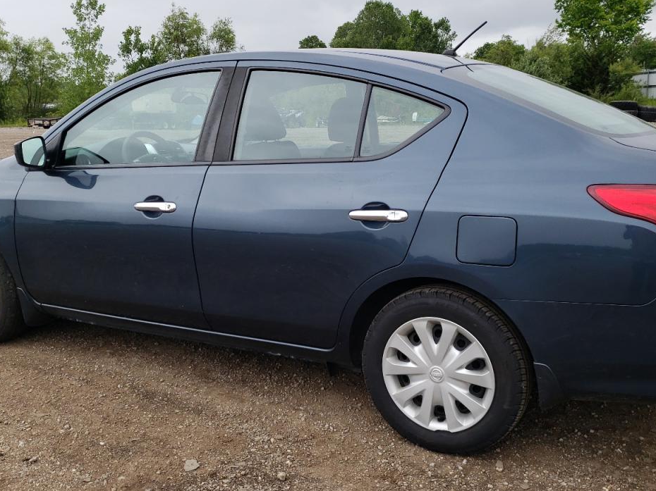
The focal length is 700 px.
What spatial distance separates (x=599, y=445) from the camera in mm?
2941

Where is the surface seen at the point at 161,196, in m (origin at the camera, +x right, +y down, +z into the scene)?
(-0.79, -0.24, 3.36)

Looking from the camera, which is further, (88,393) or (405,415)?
(88,393)

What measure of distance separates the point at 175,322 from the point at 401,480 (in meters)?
1.40

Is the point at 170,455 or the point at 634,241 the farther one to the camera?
the point at 170,455

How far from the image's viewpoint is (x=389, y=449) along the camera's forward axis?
2.96 m

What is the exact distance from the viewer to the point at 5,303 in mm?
4058

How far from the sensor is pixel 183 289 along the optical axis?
133 inches

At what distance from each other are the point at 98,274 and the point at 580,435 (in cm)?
245

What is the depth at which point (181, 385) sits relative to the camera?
3654 millimetres

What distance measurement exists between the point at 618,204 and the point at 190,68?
2.17m

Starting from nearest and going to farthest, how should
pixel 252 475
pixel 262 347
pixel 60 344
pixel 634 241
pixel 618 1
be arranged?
pixel 634 241 < pixel 252 475 < pixel 262 347 < pixel 60 344 < pixel 618 1

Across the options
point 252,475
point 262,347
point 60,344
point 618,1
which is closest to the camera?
point 252,475

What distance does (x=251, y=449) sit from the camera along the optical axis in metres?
3.00

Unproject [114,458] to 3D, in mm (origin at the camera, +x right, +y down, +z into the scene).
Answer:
(-890, 893, 2944)

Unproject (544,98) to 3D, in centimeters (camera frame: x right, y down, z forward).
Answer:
(94, -63, 301)

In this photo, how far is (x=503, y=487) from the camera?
2.66 m

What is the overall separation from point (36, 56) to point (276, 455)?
81.0 meters

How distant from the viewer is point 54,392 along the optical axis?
3594mm

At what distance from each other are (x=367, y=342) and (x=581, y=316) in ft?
2.88

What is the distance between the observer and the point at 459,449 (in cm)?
283

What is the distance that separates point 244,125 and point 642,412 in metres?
2.29

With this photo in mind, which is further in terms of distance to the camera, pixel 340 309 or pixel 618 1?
pixel 618 1
